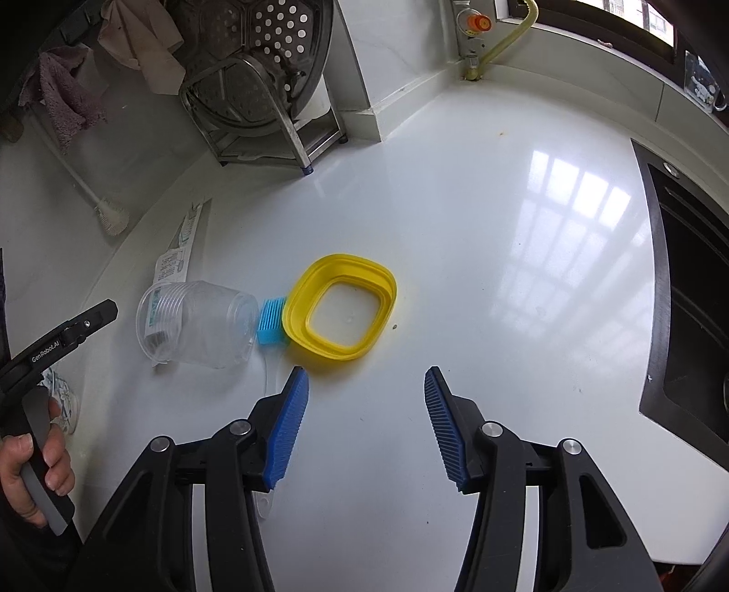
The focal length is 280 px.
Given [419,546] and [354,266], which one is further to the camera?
[354,266]

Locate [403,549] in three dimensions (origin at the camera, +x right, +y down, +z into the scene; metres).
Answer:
(0.022, 0.139, 0.117)

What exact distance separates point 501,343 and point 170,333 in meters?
0.23

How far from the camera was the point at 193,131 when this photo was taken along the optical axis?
31.3cm

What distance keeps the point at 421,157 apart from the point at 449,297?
173mm

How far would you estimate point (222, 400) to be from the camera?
0.612 feet

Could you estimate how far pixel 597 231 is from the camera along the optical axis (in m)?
0.18

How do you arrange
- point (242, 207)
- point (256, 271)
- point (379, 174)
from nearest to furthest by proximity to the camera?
point (256, 271), point (379, 174), point (242, 207)

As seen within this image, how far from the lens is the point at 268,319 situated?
199 mm

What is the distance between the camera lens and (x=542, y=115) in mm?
273

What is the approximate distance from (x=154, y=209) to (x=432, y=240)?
0.41 meters

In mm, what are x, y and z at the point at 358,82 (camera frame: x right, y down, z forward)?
(-9, -254, 236)

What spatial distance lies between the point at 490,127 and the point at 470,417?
0.35 m

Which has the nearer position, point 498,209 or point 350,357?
point 350,357

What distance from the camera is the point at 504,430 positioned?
0.07 metres

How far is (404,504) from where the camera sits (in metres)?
0.13

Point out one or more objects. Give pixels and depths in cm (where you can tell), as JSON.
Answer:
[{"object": "blue-headed brush", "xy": [271, 319], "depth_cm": 19.9}, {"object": "carton", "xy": [180, 251], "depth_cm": 26.0}, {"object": "dark sink", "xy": [688, 291]}, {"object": "cup", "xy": [196, 324], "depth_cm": 16.9}, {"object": "yellow square ring lid", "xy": [341, 314]}]

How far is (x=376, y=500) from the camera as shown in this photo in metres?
0.14
